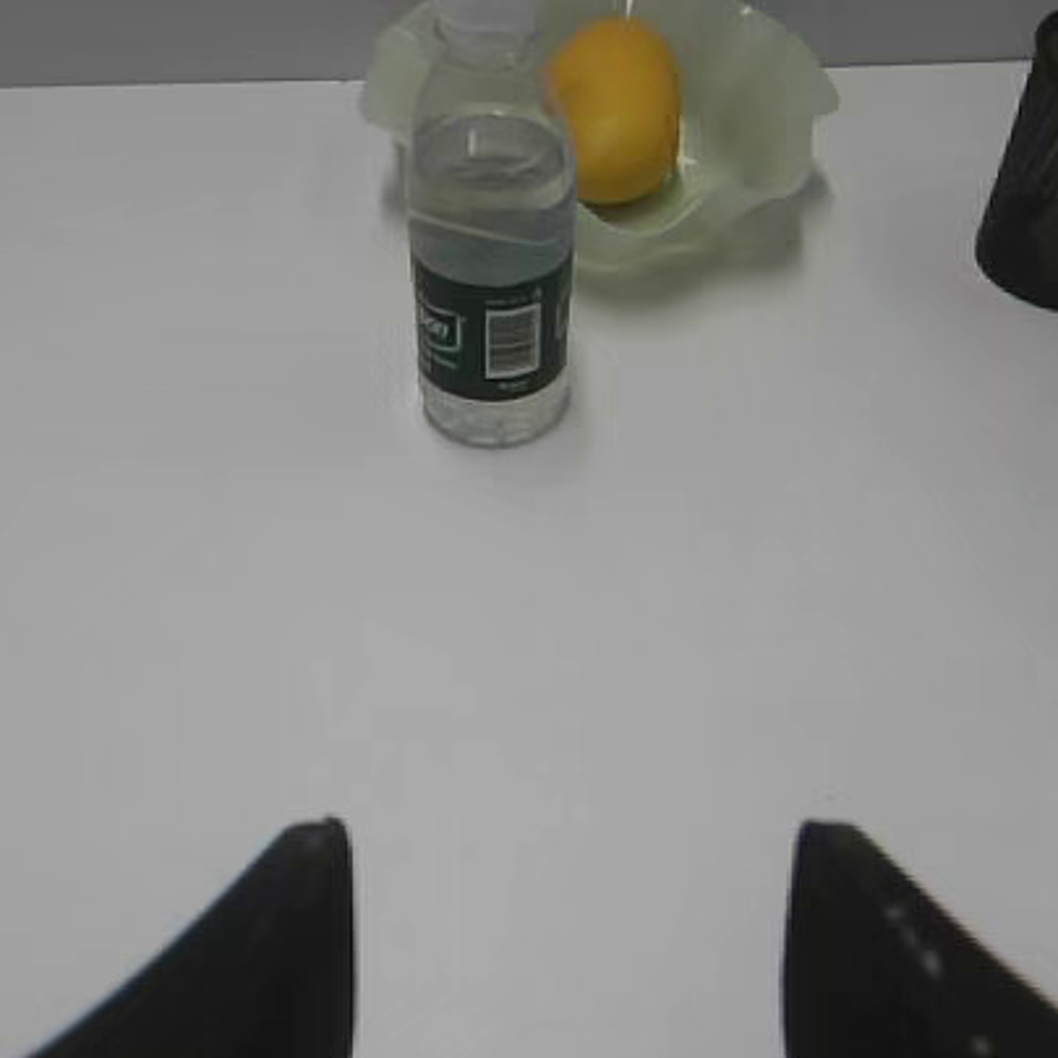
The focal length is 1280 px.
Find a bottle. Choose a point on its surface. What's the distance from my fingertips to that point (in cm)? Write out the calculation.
Where the fingertips would meet: pixel (562, 909), depth ≈ 12.0 cm
Bottle: pixel (489, 171), depth ≈ 42.0 cm
Ahead = object depth - fingertip depth = 42.0 - 12.0 = 30.0 cm
Right of the fingertips ≈ -1.8 cm
Down from the fingertips ≈ -16.2 cm
Distance = √(ahead² + right² + down²) = √(30.0² + (-1.8)² + (-16.2)²) = 34.1 cm
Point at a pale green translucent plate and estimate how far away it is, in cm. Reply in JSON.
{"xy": [756, 87], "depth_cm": 61.7}
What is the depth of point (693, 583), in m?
0.45
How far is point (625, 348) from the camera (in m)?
0.54
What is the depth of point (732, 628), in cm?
44.0
